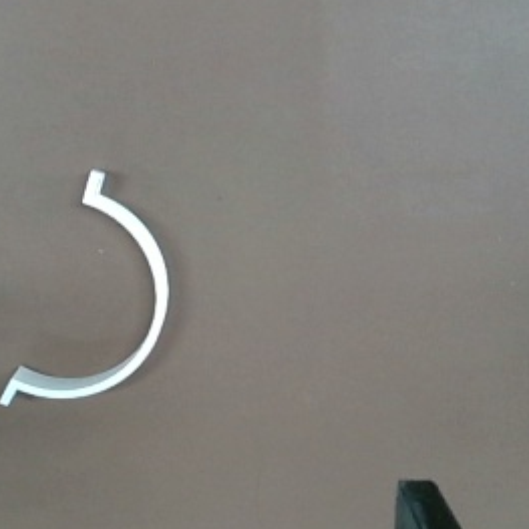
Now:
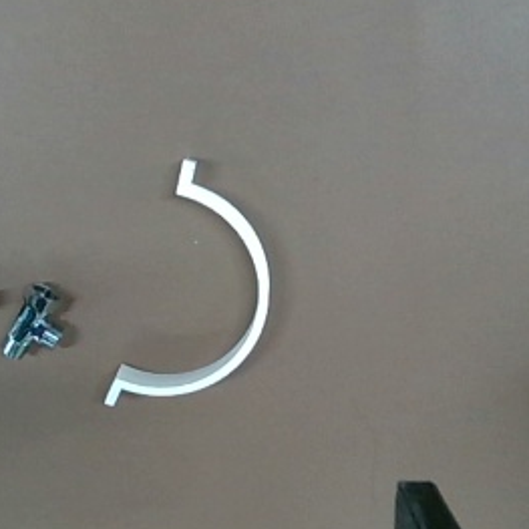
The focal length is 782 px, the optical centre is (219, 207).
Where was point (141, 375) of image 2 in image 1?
[38, 377]
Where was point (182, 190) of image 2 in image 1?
[88, 199]
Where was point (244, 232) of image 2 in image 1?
[146, 244]
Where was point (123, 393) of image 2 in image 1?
[18, 394]
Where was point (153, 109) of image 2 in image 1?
[67, 120]
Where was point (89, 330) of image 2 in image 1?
out of view
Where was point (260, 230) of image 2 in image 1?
[162, 243]
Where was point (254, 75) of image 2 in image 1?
[165, 95]
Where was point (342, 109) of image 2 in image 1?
[247, 133]
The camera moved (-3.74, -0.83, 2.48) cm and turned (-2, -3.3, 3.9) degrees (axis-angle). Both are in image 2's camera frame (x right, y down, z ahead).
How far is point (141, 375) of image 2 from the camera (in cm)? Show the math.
Match in image 1: (38, 377)
Lens distortion: small
Without the rotation = (38, 377) rotated by (2, 3.3, -3.9) degrees = (97, 357)
Shift in x = 97 − 141 = -44 px
Pixels from centre = 97 − 219 = -122 px
Depth = (focal length × move right − pixels from centre × move ahead) / shift = (782 × (-3.74) − (-122) × 2.48) / (-44) = (-2924.68 − (-302.56)) / (-44) = -2622.12 / (-44) = 59.6 cm
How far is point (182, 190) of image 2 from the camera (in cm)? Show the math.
Match in image 1: (88, 199)
Lens distortion: small
Without the rotation = (88, 199) rotated by (2, 3.3, -3.9) degrees = (133, 179)
Shift in x = 133 − 182 = -49 px
Pixels from centre = 133 − 219 = -86 px
Depth = (focal length × move right − pixels from centre × move ahead) / shift = (782 × (-3.74) − (-86) × 2.48) / (-49) = (-2924.68 − (-213.28)) / (-49) = -2711.4 / (-49) = 55.3 cm
